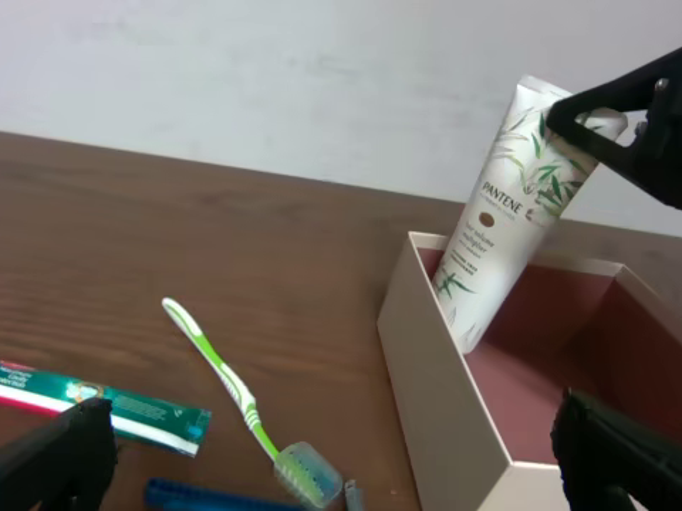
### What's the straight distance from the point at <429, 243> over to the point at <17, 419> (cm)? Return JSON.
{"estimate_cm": 28.3}

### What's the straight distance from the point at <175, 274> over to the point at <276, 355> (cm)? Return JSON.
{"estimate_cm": 12.0}

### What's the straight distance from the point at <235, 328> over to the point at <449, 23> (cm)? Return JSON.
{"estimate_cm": 42.6}

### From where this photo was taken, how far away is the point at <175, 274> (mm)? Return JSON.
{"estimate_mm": 387}

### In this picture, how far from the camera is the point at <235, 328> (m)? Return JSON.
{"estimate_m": 0.350}

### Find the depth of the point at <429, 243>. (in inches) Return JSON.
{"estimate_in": 13.6}

